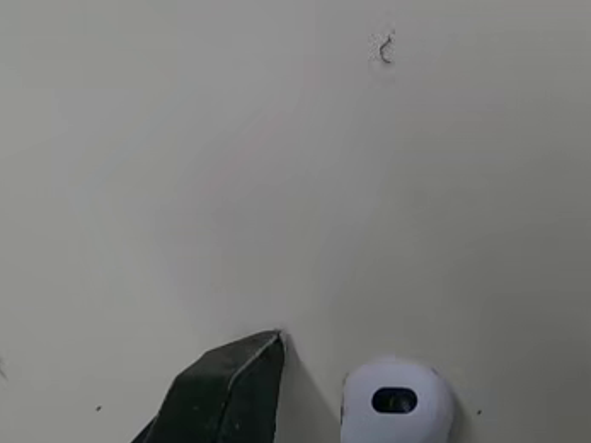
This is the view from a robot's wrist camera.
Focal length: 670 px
What is the true 3D distance from point (305, 327) to the small white earbud @ (395, 423)? [centimetres] That's roughly 2.1 cm.
Checking: how far is point (556, 75) from point (389, 268)? [centimetres] 4.4 cm
At what distance from the camera does the small white earbud @ (395, 423) appear? [centimetres] Roughly 9.9 cm.
Depth estimate for point (556, 75), please. [centimetres] Estimated at 11.0 cm.
